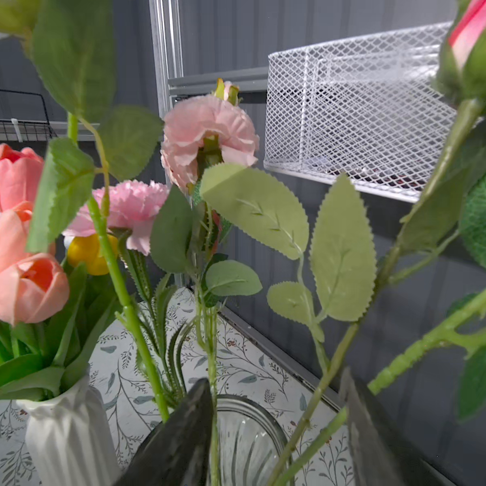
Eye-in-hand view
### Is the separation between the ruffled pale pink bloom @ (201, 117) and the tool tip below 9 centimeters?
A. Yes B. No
B

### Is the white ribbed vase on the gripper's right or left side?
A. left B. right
A

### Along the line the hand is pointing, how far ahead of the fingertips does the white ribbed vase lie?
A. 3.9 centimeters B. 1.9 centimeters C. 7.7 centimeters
C

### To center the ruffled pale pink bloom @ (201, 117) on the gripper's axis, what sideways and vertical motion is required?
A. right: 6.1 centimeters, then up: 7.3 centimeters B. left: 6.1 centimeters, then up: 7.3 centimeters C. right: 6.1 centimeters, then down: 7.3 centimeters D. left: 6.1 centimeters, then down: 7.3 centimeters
B

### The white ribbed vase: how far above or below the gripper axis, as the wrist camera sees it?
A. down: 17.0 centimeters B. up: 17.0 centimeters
A

